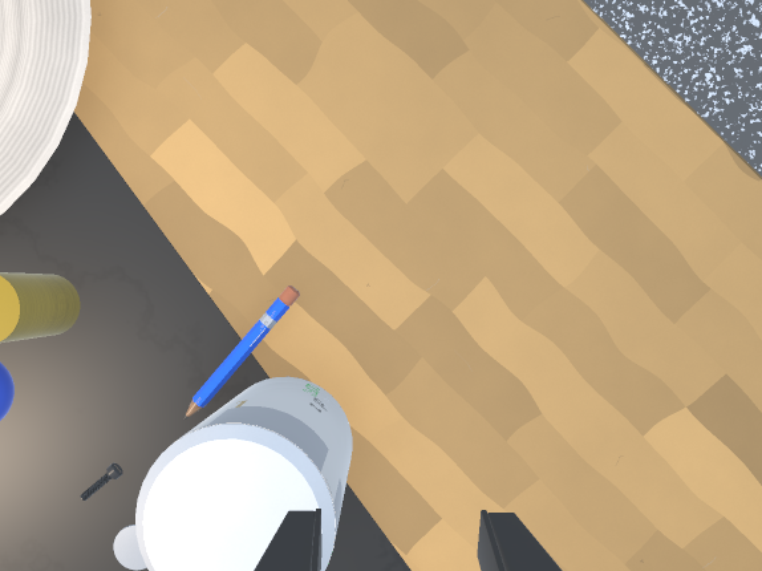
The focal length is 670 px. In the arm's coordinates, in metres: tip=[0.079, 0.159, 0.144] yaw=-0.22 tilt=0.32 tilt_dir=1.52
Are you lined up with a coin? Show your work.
Coin: pixel (129, 549)
Going straight down, the gripper lands at: (390, 376)
Offset right in the picture ~ -0.132 m
Offset up in the picture ~ -0.090 m
Picture right, in the arm's axes = (cos(yaw), sin(yaw)) = (cos(-0.22), sin(-0.22)) = (0.976, -0.218)
Picture up, in the arm's axes = (-sin(yaw), cos(yaw)) = (0.218, 0.976)
Move = offset right * picture right + offset up * picture up = -0.132 * (0.976, -0.218) + (-0.090) * (0.218, 0.976) = (-0.148, -0.059) m
Goal = tip + move = (0.079, 0.159) + (-0.148, -0.059) = (-0.069, 0.100) m
Length of the move = sqrt((-0.148)**2 + (-0.059)**2) = 0.159 m
Lined up (within 0.02 m)? 0.159 >= 0.02, so no
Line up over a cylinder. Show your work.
Cylinder: pixel (12, 306)
Going straight down, the gripper lands at: (390, 376)
Offset right in the picture ~ -0.160 m
Offset up in the picture ~ 0.035 m
Picture right, in the arm's axes = (cos(yaw), sin(yaw)) = (cos(-0.22), sin(-0.22)) = (0.976, -0.218)
Picture up, in the arm's axes = (-sin(yaw), cos(yaw)) = (0.218, 0.976)
Move = offset right * picture right + offset up * picture up = -0.160 * (0.976, -0.218) + 0.035 * (0.218, 0.976) = (-0.149, 0.069) m
Goal = tip + move = (0.079, 0.159) + (-0.149, 0.069) = (-0.070, 0.228) m
Length of the move = sqrt((-0.149)**2 + 0.069**2) = 0.164 m
Lined up to begin with (within 0.02 m)? 0.164 >= 0.02, so no
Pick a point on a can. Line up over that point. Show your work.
Can: pixel (242, 490)
Going straight down, the gripper lands at: (390, 376)
Offset right in the picture ~ -0.048 m
Offset up in the picture ~ -0.021 m
Picture right, in the arm's axes = (cos(yaw), sin(yaw)) = (cos(-0.22), sin(-0.22)) = (0.976, -0.218)
Picture up, in the arm's axes = (-sin(yaw), cos(yaw)) = (0.218, 0.976)
Move = offset right * picture right + offset up * picture up = -0.048 * (0.976, -0.218) + (-0.021) * (0.218, 0.976) = (-0.051, -0.010) m
Goal = tip + move = (0.079, 0.159) + (-0.051, -0.010) = (0.028, 0.149) m
Length of the move = sqrt((-0.051)**2 + (-0.010)**2) = 0.052 m
Lined up to begin with (within 0.02 m)? 0.052 >= 0.02, so no
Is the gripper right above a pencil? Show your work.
Pencil: pixel (243, 349)
Going straight down, the gripper lands at: (390, 376)
Offset right in the picture ~ -0.071 m
Offset up in the picture ~ 0.013 m
Picture right, in the arm's axes = (cos(yaw), sin(yaw)) = (cos(-0.22), sin(-0.22)) = (0.976, -0.218)
Picture up, in the arm's axes = (-sin(yaw), cos(yaw)) = (0.218, 0.976)
Move = offset right * picture right + offset up * picture up = -0.071 * (0.976, -0.218) + 0.013 * (0.218, 0.976) = (-0.066, 0.028) m
Goal = tip + move = (0.079, 0.159) + (-0.066, 0.028) = (0.013, 0.187) m
Length of the move = sqrt((-0.066)**2 + 0.028**2) = 0.072 m
Lined up (within 0.02 m)? 0.072 >= 0.02, so no
